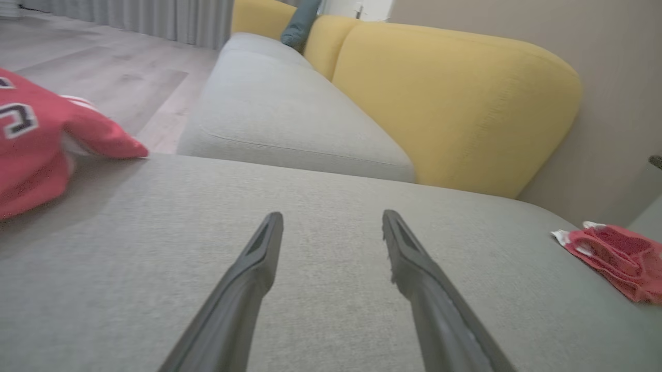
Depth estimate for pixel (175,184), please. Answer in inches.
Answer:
~10 in.
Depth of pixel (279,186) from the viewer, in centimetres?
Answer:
~31 cm.
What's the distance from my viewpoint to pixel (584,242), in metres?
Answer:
~0.38 m.
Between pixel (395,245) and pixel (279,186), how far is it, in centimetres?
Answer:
~25 cm.
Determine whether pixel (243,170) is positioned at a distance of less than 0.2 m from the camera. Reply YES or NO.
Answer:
NO.
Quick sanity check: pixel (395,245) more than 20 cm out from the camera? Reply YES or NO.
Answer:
NO.
